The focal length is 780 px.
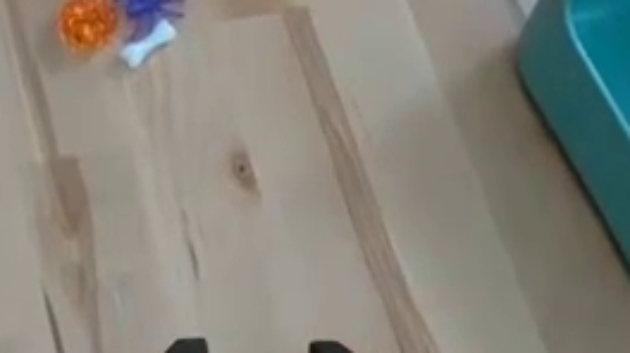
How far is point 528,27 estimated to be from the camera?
330 mm

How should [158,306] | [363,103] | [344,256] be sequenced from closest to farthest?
[158,306] < [344,256] < [363,103]

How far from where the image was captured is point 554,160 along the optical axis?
13.13 inches

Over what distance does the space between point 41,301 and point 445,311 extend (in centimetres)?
14.9

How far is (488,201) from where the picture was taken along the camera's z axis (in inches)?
12.57

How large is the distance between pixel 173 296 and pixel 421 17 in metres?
0.164

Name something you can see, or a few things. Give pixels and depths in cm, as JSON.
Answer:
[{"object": "teal bin", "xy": [564, 32], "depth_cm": 29.7}]

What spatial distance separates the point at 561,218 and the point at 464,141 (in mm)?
49

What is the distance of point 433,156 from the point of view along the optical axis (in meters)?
0.322

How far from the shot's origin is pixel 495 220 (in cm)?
31.6

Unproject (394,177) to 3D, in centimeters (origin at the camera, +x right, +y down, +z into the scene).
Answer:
(3.0, 0.1, 31.5)

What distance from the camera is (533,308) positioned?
0.999ft

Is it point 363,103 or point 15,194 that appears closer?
point 15,194

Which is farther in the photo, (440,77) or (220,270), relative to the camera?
(440,77)

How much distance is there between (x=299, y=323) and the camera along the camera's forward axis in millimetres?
282

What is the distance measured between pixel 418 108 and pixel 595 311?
10.4cm

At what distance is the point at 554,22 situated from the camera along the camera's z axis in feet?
0.995

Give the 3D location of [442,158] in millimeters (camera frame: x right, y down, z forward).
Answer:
(50, -6, 323)
